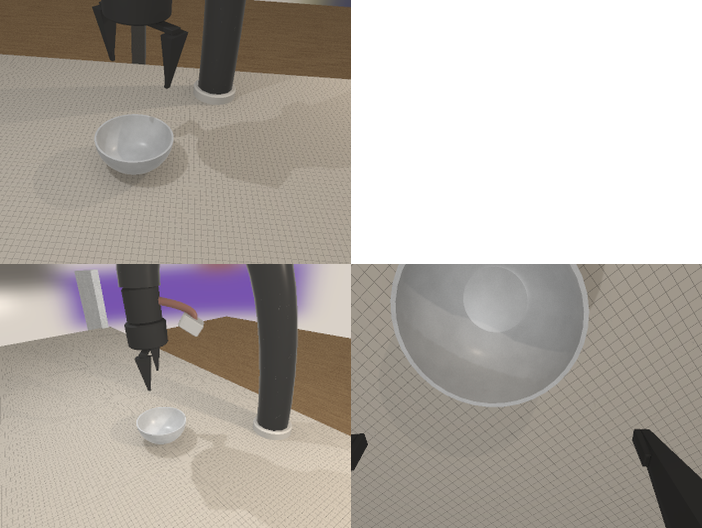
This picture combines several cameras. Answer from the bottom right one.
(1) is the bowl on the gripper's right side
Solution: No.
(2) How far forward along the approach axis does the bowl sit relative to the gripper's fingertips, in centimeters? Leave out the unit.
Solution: 16.0
